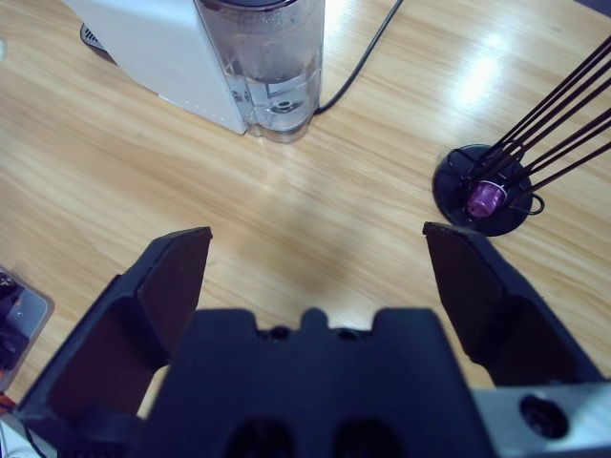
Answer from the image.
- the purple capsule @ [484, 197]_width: 0.032 meters.
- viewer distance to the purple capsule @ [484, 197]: 0.285 meters.
